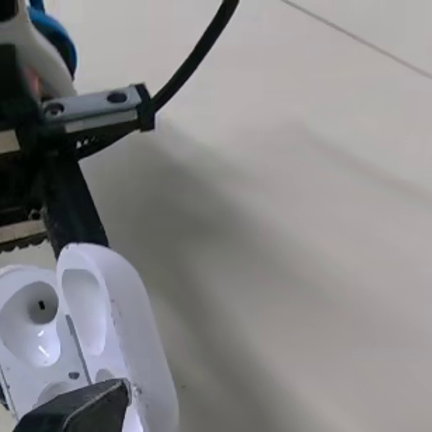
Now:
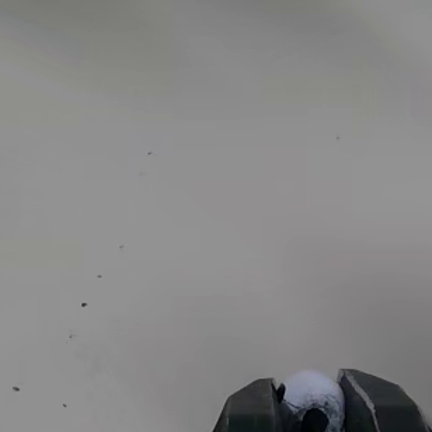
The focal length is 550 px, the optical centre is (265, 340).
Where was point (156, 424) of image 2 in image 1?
out of view
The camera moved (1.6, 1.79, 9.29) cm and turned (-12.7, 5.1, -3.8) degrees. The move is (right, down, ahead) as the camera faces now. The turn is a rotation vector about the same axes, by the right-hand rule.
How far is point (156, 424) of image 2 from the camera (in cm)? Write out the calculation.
Same point in image 1: out of view, so can't triangulate
Depth ≈ 11.5 cm
